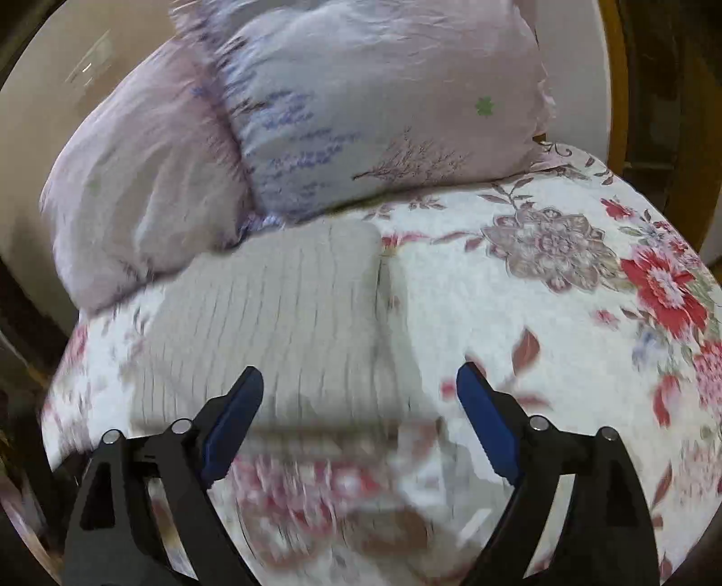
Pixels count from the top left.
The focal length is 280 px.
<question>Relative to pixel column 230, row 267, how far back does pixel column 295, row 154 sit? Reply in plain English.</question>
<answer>Pixel column 295, row 154 is 4.8 centimeters farther back.</answer>
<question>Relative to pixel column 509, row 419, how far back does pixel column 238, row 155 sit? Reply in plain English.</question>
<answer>Pixel column 238, row 155 is 21.8 centimeters farther back.</answer>
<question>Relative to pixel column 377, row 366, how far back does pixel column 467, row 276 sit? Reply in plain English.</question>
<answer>Pixel column 467, row 276 is 6.4 centimeters farther back.</answer>
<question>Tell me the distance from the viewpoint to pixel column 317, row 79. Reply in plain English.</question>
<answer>I'd say 21.8 centimeters.</answer>
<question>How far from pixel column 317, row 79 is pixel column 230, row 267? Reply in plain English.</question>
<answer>I'd say 21.0 centimeters.</answer>
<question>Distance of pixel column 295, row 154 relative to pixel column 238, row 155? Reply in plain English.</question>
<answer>Roughly 7.8 centimeters.</answer>
